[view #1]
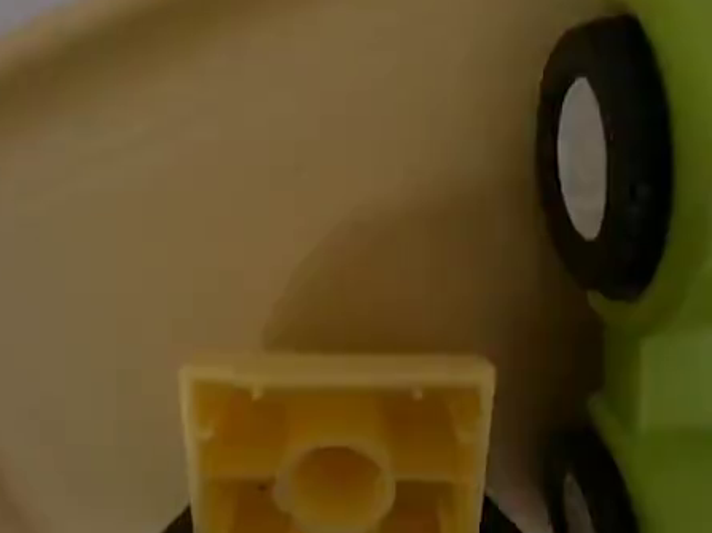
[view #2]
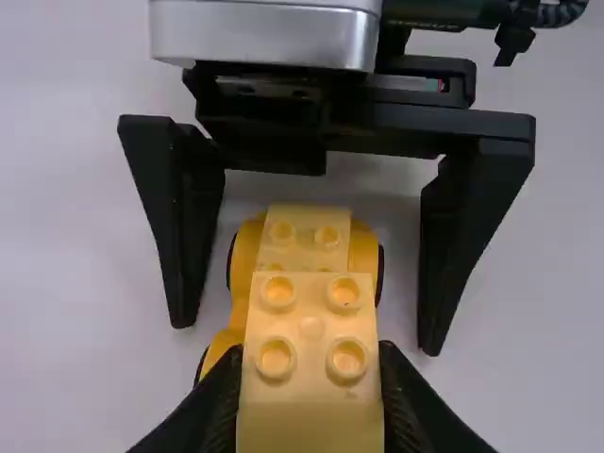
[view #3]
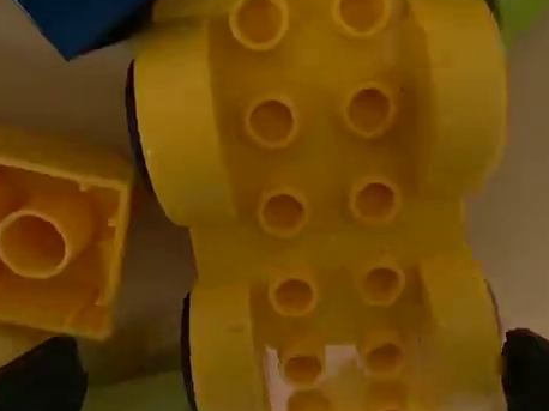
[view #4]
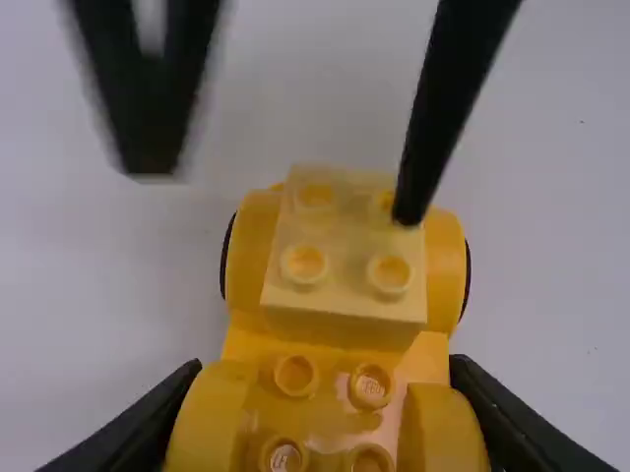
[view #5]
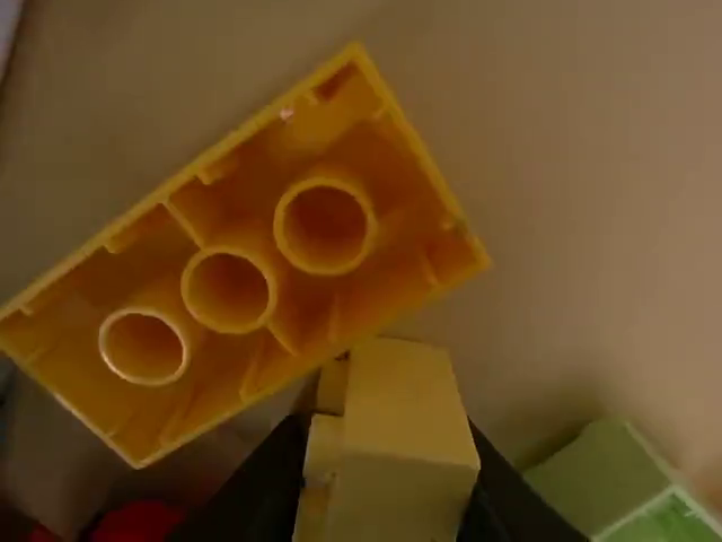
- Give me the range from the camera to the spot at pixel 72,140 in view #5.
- approx. 0.074 m
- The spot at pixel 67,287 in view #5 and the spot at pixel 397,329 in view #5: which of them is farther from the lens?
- the spot at pixel 397,329 in view #5
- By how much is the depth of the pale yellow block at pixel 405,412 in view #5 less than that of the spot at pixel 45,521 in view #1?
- 0.032 m
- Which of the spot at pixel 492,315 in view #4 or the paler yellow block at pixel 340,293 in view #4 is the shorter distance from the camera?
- the paler yellow block at pixel 340,293 in view #4
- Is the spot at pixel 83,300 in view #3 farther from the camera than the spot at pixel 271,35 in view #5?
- yes
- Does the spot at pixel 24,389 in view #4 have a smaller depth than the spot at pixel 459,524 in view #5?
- no
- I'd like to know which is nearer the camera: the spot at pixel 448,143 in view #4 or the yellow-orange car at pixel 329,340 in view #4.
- the spot at pixel 448,143 in view #4
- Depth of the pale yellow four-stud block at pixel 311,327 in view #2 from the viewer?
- approx. 0.089 m
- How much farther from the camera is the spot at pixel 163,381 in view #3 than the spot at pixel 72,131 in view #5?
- 0.038 m
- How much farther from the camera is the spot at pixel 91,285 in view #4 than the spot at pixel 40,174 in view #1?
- 0.030 m
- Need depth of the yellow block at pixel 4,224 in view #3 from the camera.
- approx. 0.084 m
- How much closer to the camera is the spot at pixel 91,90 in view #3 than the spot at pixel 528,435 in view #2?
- 0.037 m
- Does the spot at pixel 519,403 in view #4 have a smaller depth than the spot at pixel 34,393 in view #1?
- yes
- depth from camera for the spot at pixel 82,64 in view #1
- approx. 0.078 m
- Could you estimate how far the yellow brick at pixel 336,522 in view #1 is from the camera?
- approx. 0.068 m
